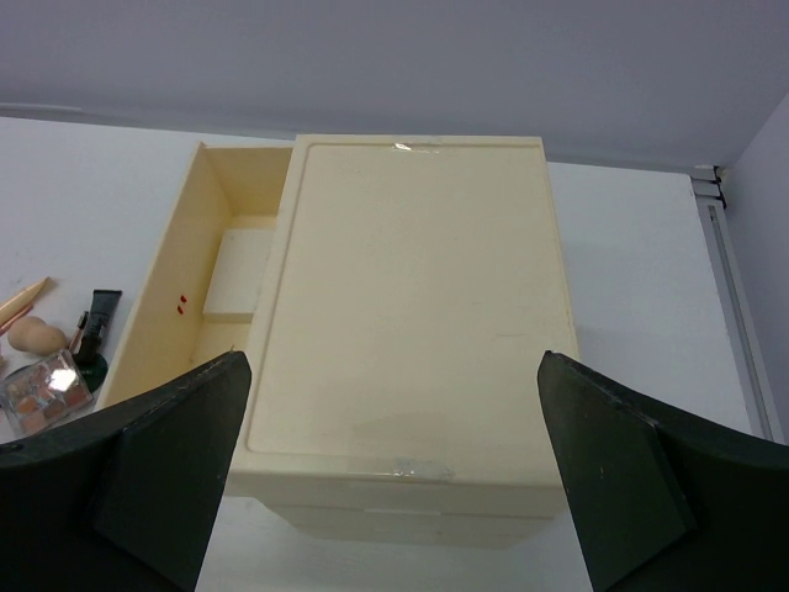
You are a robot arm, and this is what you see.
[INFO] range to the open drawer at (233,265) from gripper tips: 23cm
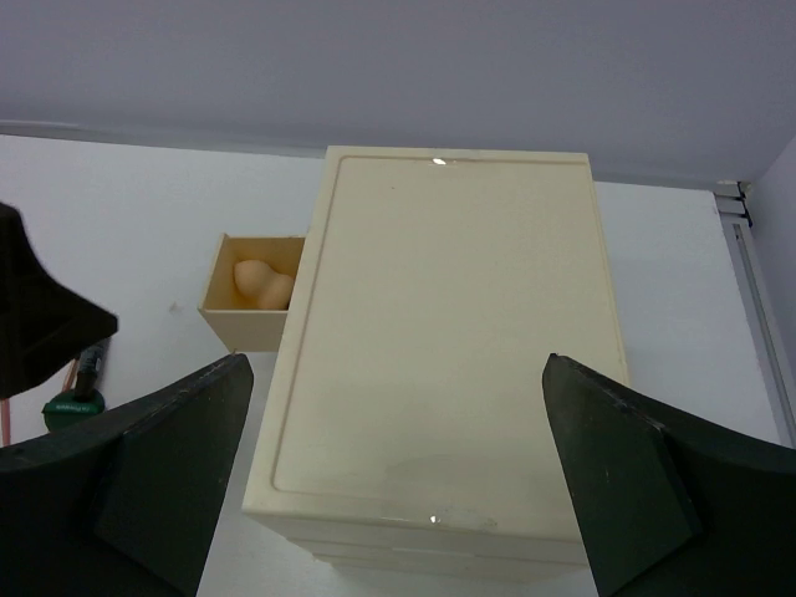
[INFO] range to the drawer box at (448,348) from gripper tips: 10cm
